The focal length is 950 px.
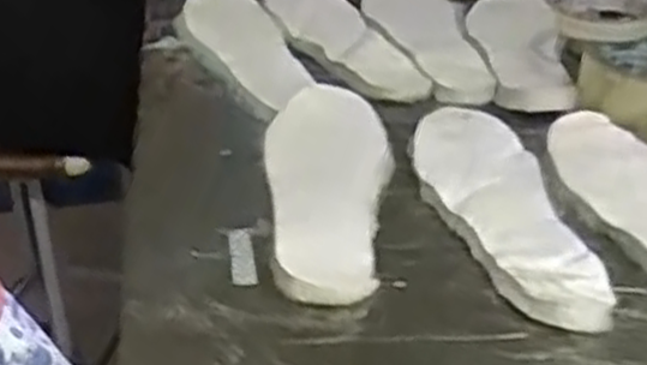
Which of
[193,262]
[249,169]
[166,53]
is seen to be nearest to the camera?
[193,262]

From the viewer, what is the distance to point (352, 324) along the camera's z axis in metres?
0.572

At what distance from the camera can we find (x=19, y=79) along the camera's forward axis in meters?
1.085

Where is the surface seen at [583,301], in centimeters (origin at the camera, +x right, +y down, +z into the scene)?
(16.0, 7.4, 58.4)

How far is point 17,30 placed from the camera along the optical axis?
105.7 centimetres

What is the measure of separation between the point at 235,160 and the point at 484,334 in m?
0.253

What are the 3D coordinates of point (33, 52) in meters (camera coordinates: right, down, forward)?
(-0.322, -0.144, 1.059)

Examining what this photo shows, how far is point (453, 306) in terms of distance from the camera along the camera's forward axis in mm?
587

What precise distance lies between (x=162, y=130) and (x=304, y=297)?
0.254m

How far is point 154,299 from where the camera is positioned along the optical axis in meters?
0.579

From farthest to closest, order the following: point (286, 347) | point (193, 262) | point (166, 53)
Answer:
point (166, 53), point (193, 262), point (286, 347)

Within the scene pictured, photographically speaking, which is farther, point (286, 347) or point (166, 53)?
point (166, 53)

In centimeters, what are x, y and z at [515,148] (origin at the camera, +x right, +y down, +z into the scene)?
(14.7, -2.6, 72.6)

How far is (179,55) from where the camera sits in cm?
85.3

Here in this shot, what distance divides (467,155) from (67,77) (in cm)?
51.4

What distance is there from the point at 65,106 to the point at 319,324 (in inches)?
23.58

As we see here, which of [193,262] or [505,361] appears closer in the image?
[505,361]

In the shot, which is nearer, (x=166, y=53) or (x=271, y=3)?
(x=166, y=53)

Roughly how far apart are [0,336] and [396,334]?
31.8 centimetres

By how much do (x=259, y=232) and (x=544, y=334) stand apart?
0.202m

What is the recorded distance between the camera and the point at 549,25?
3.006 feet

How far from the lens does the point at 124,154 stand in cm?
105.4

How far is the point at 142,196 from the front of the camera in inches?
27.38
